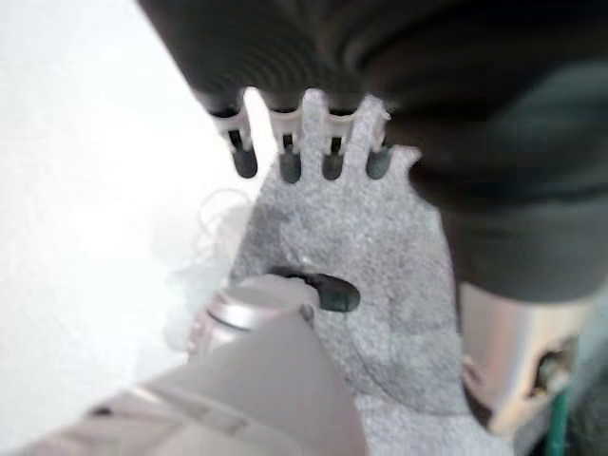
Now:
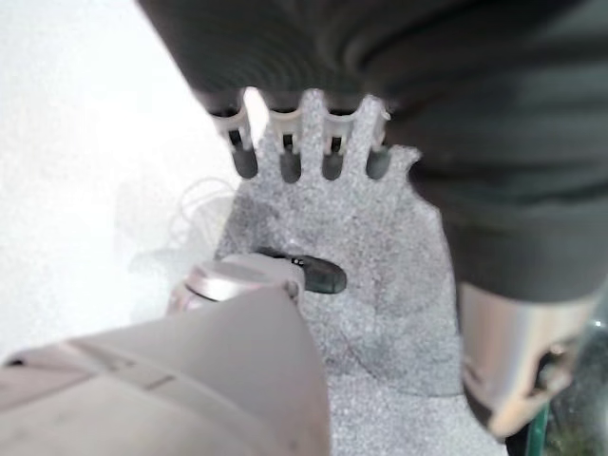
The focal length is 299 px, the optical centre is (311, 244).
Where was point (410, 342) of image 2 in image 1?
[427, 360]
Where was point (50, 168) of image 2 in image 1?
[76, 192]
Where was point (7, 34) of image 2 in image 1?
[33, 66]
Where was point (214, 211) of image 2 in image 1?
[229, 230]
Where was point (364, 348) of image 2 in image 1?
[379, 366]
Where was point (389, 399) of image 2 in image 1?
[406, 418]
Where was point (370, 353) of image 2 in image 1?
[386, 372]
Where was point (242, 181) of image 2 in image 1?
[257, 201]
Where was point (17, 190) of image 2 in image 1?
[44, 213]
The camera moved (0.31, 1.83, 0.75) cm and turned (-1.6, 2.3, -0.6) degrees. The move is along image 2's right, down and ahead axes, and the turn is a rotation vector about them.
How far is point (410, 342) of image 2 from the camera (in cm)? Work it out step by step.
Match in image 1: (427, 360)
Lens distortion: small
Corrected for the turn = (427, 360) rotated by (1.6, -2.3, 0.6) degrees = (411, 350)
Parallax in y = 350 - 342 = 8 px, too small to triangulate
Estimated depth ≈ 62.9 cm
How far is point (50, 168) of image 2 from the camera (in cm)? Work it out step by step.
Match in image 1: (76, 192)
Lens distortion: small
Corrected for the turn = (76, 192) rotated by (1.6, -2.3, 0.6) degrees = (55, 179)
Parallax in y = 179 - 168 = 11 px
Pixels from centre = 179 - 244 = -65 px
Depth = (focal length * move down - pixels from centre * move ahead) / parallax = (299 * 1.83 - (-65) * 0.75) / 11 = (547.17 - (-48.75)) / 11 = 595.92 / 11 = 54.2 cm
